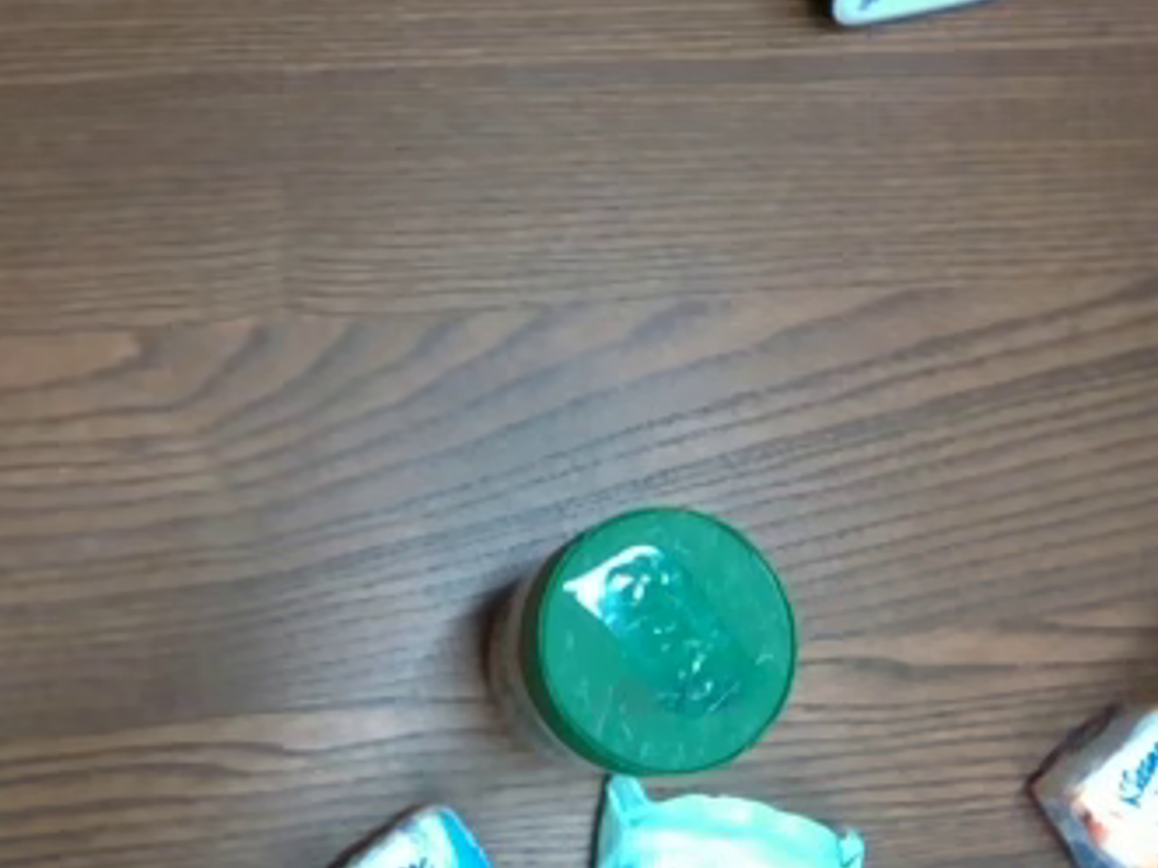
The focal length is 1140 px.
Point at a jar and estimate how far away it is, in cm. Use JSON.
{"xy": [641, 631], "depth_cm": 27.0}
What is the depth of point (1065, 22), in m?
0.431
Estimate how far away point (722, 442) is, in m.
0.376
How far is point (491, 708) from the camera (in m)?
0.349
